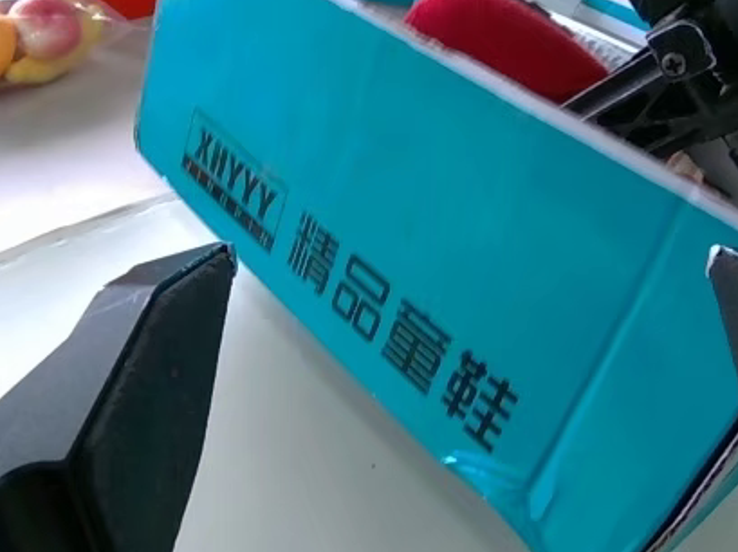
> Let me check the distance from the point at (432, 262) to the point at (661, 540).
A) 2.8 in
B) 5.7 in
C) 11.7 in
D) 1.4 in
A
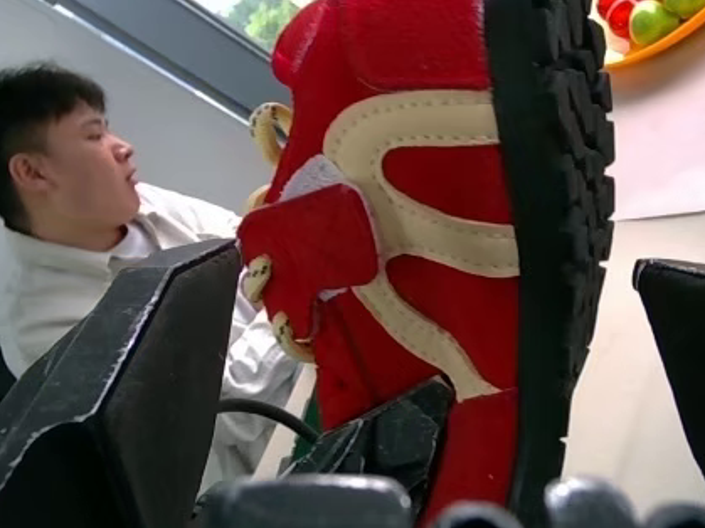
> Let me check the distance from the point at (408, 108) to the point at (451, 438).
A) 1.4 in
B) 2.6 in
B
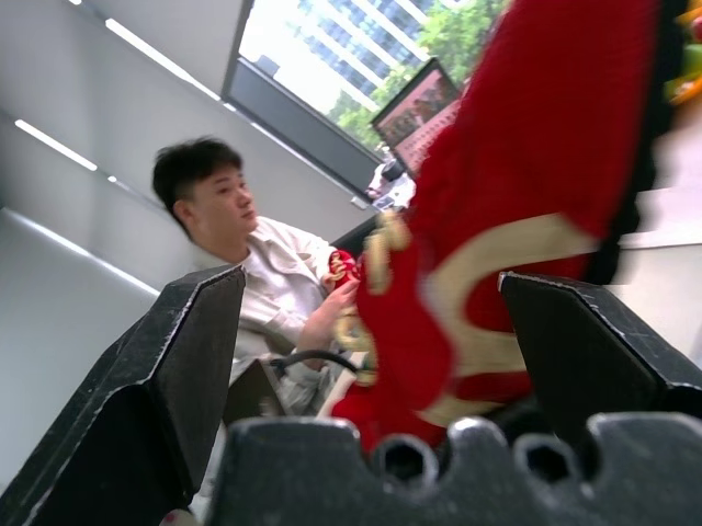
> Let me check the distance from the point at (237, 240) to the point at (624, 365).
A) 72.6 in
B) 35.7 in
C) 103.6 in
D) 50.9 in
B
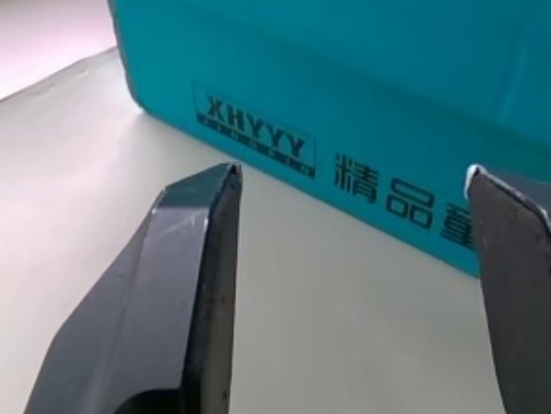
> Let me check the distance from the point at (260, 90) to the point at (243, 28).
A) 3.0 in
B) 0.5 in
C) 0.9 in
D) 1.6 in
C
